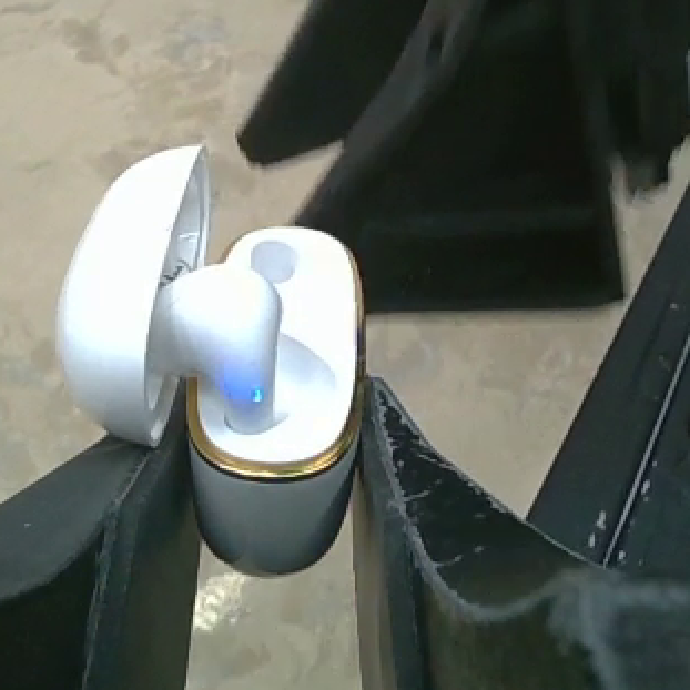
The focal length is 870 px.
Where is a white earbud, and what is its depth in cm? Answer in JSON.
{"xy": [216, 316], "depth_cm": 10.2}
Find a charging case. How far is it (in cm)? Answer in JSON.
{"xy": [271, 489], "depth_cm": 10.3}
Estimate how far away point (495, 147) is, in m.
0.17
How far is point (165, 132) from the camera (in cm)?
52.6
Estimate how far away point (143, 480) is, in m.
0.09
